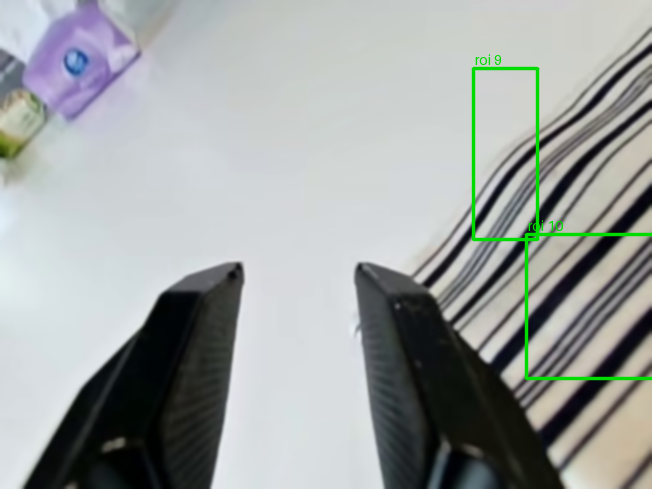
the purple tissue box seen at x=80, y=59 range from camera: 18.5 inches
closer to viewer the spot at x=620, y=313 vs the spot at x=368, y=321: the spot at x=368, y=321
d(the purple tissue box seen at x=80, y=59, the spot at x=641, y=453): 23.6 inches
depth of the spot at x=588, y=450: 3.8 inches
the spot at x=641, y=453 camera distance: 3.6 inches
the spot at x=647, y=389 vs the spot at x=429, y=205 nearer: the spot at x=647, y=389
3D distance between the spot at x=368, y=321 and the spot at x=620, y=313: 3.0 inches
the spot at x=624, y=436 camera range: 3.8 inches
